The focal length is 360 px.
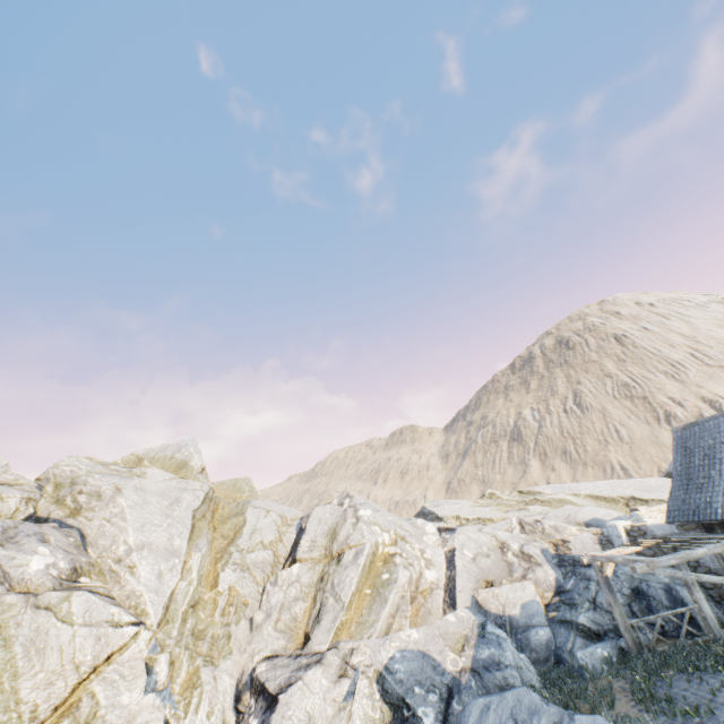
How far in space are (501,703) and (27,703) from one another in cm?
1260

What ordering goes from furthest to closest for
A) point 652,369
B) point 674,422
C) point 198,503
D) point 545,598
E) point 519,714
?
point 652,369 > point 674,422 > point 198,503 > point 545,598 > point 519,714

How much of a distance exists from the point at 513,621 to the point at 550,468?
5648 centimetres

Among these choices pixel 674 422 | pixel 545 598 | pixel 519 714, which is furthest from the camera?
pixel 674 422

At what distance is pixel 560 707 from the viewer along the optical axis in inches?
373

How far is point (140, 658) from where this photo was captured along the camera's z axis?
11344 mm

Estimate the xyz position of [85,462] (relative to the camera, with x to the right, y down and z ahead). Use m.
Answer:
(-13.32, 4.82, 17.44)

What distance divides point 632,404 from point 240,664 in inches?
2847

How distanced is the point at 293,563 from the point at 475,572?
324 inches

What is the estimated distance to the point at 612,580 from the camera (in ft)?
48.2

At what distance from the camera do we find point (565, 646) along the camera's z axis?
12.6 m

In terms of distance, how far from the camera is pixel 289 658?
480 inches

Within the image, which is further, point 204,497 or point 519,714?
point 204,497

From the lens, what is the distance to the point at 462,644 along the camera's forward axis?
11.8 meters

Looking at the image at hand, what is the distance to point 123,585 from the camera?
12844 mm

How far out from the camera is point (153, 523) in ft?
50.0

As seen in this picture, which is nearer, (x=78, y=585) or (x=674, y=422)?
(x=78, y=585)

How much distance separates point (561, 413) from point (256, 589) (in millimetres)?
71794

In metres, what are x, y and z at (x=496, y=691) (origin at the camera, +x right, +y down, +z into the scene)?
(3.77, 9.27, 10.18)

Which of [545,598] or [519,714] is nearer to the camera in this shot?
[519,714]

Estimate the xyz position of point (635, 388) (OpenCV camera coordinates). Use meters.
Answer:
(49.34, 4.80, 65.38)

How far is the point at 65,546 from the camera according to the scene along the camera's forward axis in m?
13.5

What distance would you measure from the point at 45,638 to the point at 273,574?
8162mm
